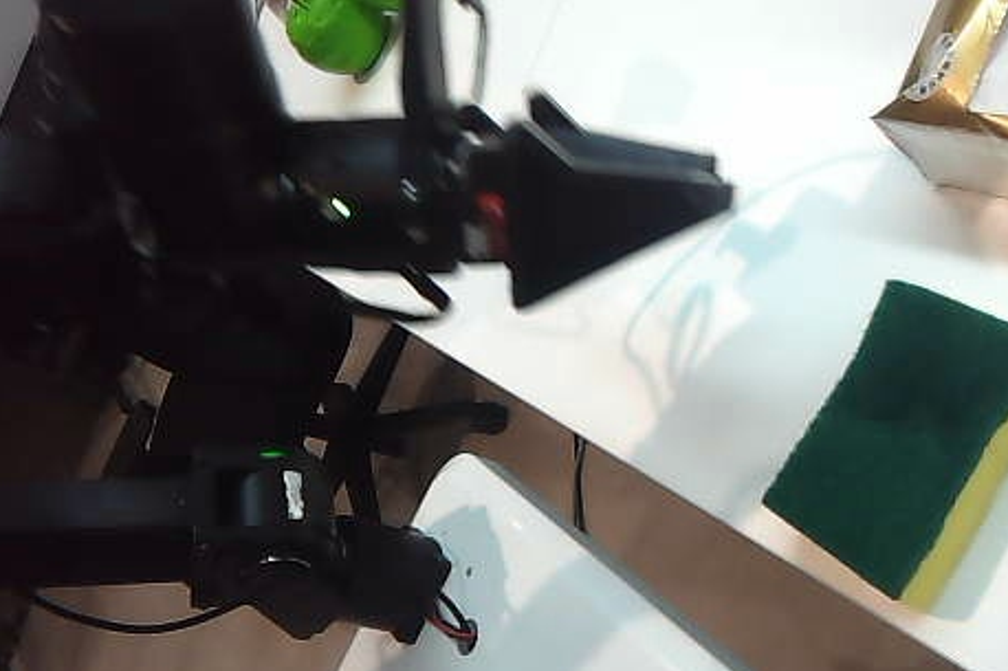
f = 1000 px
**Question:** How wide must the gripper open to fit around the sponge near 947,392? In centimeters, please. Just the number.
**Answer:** 6.8

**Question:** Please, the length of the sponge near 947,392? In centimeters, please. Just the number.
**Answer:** 10.0

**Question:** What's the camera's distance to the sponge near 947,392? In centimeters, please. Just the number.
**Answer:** 35.4

